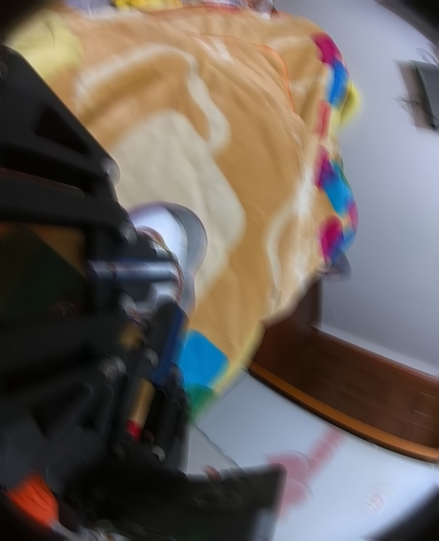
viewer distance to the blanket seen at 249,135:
188 mm
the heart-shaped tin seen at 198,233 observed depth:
172 mm
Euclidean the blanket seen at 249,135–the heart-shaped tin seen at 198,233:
125 mm
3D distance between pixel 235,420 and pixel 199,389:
958 mm
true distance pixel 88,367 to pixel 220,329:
202 mm
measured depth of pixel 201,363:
239 mm
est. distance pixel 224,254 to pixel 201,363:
136 mm
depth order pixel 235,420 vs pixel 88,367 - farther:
pixel 235,420
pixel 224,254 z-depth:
228 mm
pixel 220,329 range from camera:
248 mm
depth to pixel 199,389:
251 mm
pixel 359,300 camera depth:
1476 mm
